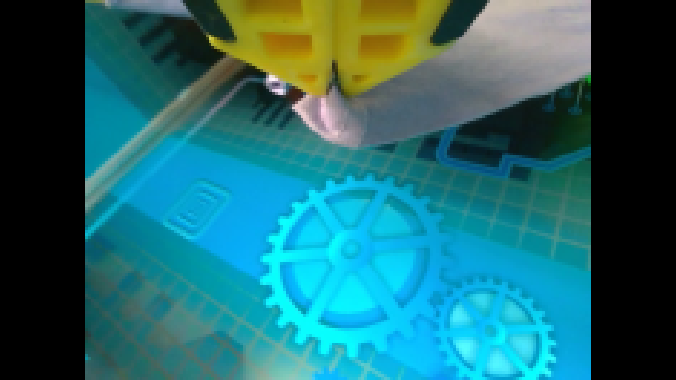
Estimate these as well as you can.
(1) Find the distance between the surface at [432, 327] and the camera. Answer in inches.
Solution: Approx. 14.5 inches
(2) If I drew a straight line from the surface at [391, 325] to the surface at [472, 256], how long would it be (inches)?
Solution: Approx. 5.5 inches
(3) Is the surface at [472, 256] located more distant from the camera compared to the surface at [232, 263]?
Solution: No
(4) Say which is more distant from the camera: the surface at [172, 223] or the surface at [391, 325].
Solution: The surface at [172, 223]
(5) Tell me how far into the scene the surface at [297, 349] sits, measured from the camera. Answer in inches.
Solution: Approx. 15.4 inches
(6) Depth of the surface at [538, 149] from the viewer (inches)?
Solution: Approx. 18.6 inches
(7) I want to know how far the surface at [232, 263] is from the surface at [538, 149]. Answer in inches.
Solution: Approx. 20.4 inches
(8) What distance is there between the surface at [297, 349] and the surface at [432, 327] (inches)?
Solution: Approx. 6.7 inches
